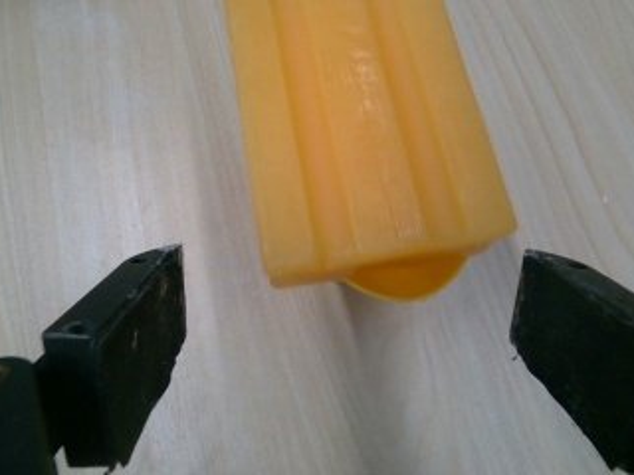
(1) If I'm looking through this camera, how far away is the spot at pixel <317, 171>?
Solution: Looks like 12.3 centimetres.
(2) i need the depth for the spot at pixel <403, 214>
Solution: That's 12.0 centimetres.
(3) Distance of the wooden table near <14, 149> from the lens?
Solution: About 22.0 centimetres from the camera.
